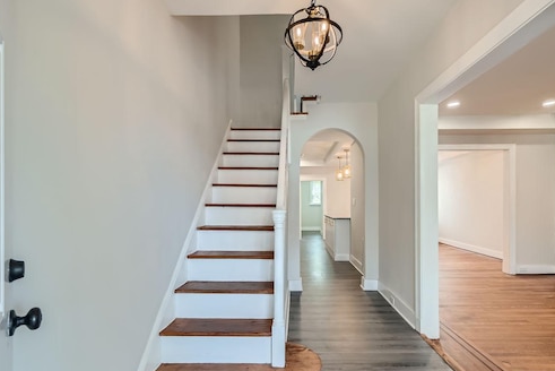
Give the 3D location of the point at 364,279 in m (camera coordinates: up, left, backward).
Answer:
(-1.33, -1.23, -4.02)

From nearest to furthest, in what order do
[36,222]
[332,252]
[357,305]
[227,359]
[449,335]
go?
[36,222]
[227,359]
[449,335]
[357,305]
[332,252]

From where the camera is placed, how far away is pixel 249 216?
9.42 ft

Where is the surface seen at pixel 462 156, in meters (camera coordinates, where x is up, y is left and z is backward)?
(0.75, -4.96, -7.74)

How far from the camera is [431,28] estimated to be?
2.38 meters

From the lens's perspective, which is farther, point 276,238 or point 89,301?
point 276,238

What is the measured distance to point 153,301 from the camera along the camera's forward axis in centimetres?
183

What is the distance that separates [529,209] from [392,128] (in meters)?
3.44

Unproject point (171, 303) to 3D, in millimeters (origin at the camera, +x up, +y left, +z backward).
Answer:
(-816, 722, -2032)

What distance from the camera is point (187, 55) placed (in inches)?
102

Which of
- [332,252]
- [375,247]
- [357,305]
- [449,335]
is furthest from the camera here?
[332,252]

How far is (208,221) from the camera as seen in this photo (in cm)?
291

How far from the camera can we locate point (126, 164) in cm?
161

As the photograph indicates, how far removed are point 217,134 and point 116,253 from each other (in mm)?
2242

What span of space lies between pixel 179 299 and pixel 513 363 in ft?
8.26

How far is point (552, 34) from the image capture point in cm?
235

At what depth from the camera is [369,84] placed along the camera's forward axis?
349 centimetres

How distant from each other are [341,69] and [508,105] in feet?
8.95

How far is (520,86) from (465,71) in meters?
2.11

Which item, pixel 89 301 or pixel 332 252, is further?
pixel 332 252

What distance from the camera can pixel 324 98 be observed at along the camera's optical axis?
402 centimetres

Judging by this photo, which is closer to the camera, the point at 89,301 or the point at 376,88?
the point at 89,301

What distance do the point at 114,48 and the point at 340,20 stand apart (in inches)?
62.8
